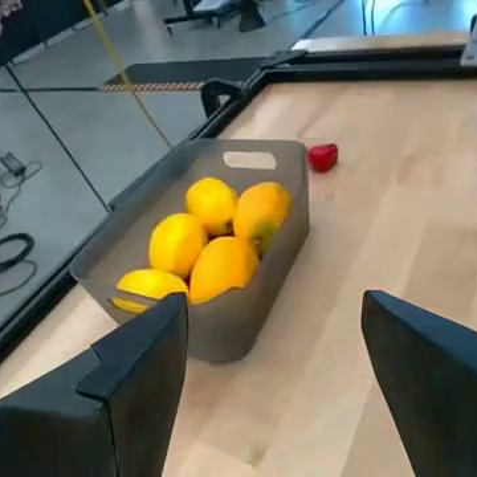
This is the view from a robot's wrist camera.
My hand camera: how far up or down to the dark grey translucent basket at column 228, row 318 from my aim?
Down by 0.090 m.

How far should the hand move laterally to line up with the yellow lemon at column 225, row 265?
Left by 0.017 m.

Determine the axial distance between the fingertips and the yellow lemon at column 225, row 265.
0.195 m.

what sideways move puts the gripper in line with the dark grey translucent basket?
Left by 0.014 m.

Compute the depth of the dark grey translucent basket in camera coordinates.
0.287 m.

